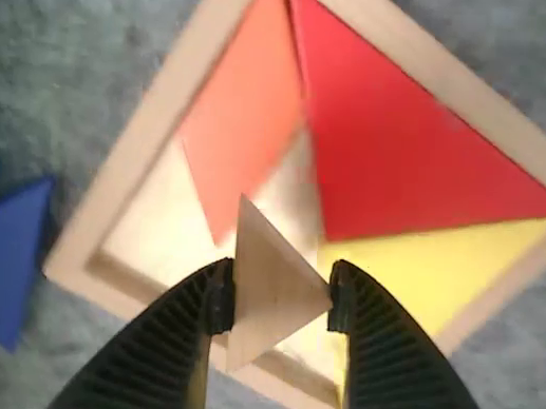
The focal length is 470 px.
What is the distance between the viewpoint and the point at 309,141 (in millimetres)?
135

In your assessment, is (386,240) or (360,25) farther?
(386,240)

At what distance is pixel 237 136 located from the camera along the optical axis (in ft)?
0.45

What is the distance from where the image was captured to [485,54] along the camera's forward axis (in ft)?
0.41

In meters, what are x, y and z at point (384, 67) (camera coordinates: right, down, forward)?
(0.029, -0.036, 0.123)

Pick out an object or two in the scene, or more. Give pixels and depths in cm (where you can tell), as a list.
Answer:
- orange triangle [240,127]: 13.5 cm
- square wooden tray [172,62]: 12.8 cm
- red triangle [389,148]: 13.2 cm
- plain wooden triangle [267,284]

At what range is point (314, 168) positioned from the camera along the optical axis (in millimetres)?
140

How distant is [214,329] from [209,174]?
0.05 m

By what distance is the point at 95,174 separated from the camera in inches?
5.87

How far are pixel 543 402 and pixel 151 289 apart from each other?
0.15 meters

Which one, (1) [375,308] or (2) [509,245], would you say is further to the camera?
(2) [509,245]

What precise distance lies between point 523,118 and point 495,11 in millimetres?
29

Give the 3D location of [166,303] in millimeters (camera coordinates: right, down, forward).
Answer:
(-23, 22, 106)

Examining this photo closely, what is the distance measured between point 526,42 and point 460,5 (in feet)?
0.07

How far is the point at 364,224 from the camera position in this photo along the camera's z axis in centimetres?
14.1

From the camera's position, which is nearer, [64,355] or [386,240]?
[386,240]

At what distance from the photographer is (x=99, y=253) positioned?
0.16m

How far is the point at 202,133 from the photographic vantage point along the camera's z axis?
0.14m
